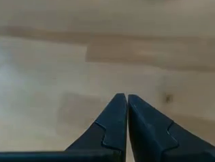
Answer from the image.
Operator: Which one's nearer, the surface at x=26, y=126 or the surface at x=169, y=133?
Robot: The surface at x=169, y=133
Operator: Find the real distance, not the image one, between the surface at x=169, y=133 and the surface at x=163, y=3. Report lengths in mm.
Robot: Approximately 129 mm
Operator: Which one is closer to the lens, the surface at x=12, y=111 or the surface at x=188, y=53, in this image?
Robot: The surface at x=188, y=53
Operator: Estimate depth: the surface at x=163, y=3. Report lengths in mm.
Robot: Approximately 169 mm
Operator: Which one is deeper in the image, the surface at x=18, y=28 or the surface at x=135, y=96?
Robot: The surface at x=18, y=28
